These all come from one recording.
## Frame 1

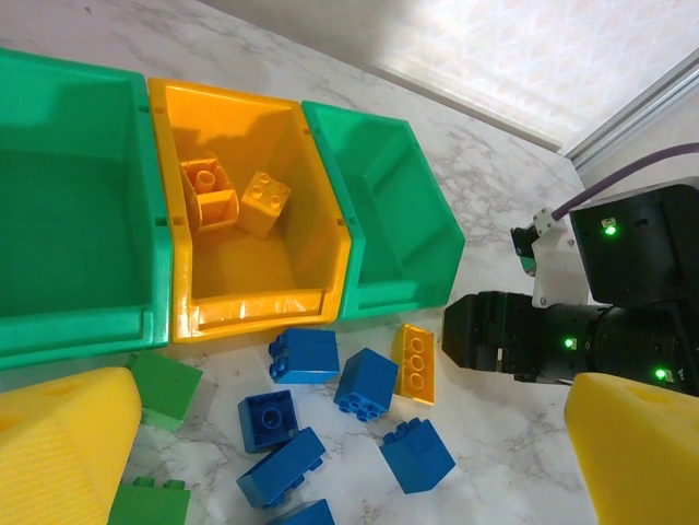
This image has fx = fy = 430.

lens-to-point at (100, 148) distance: 0.32 metres
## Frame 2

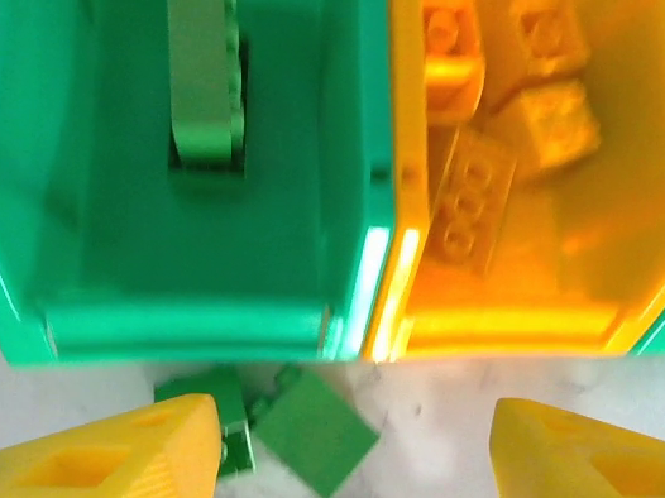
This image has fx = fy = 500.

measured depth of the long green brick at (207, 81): 0.17 metres
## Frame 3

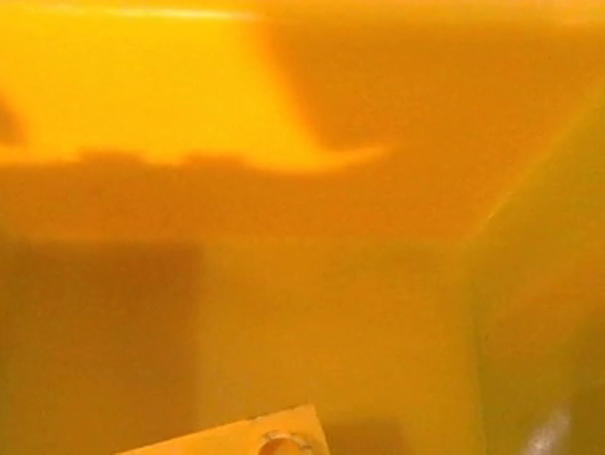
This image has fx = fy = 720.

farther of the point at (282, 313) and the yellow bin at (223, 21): the point at (282, 313)
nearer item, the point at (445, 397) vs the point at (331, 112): the point at (331, 112)
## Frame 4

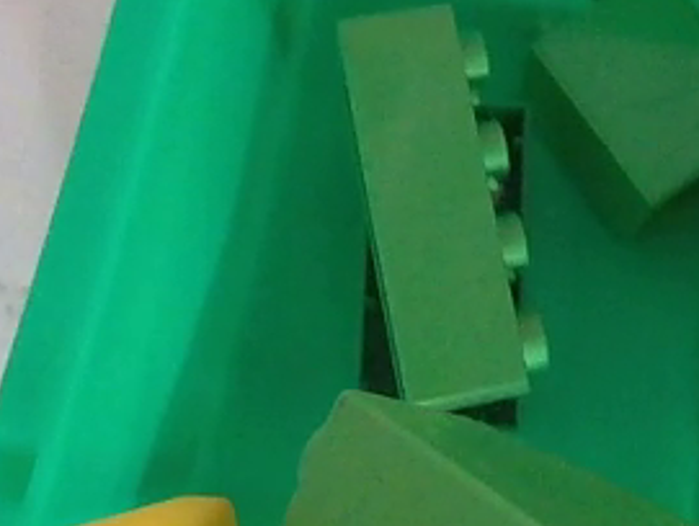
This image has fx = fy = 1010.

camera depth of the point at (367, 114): 0.16 metres
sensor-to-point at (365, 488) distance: 0.08 metres
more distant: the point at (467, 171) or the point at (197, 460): the point at (197, 460)
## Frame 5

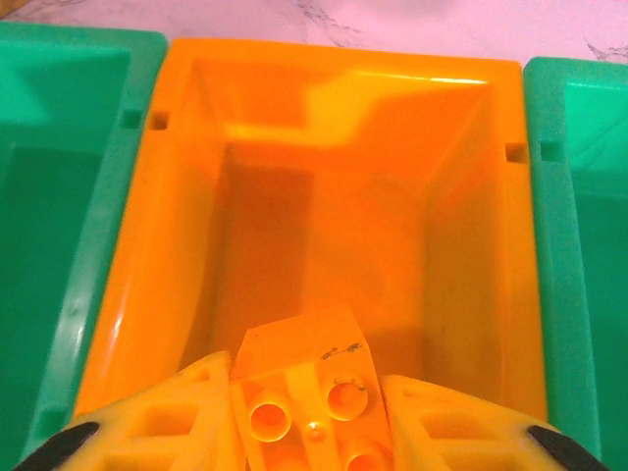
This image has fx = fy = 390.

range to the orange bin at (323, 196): 0.19 metres
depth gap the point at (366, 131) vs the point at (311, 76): 0.03 metres
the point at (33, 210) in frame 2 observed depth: 0.16 metres
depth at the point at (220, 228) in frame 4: 0.19 metres
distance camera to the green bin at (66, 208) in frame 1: 0.30 metres
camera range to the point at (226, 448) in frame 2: 0.18 metres
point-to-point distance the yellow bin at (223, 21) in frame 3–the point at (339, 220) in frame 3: 0.06 metres
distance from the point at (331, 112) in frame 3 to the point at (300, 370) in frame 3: 0.06 metres
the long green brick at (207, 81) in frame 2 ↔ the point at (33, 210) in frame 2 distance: 0.07 metres
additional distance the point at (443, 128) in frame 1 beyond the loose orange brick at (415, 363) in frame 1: 0.26 metres
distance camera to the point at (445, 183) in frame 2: 0.22 metres
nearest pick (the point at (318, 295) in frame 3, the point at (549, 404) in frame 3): the point at (549, 404) in frame 3
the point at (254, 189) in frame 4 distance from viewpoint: 0.21 metres
